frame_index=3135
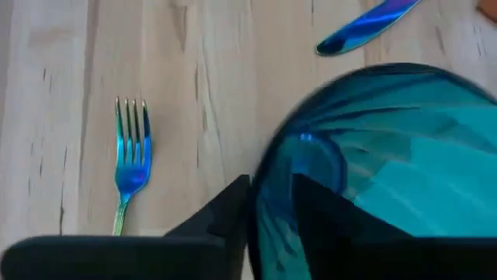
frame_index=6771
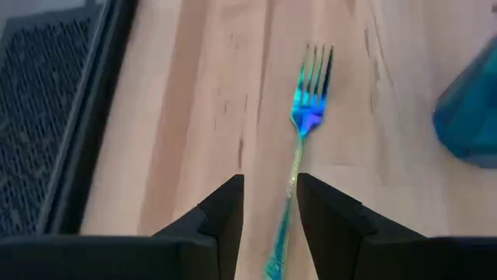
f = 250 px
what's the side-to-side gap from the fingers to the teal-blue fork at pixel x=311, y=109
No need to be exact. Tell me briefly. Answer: It comes to 3 centimeters to the right.
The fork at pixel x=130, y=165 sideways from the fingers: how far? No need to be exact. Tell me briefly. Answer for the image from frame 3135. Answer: 10 centimeters to the left to line up with the fork at pixel x=130, y=165.
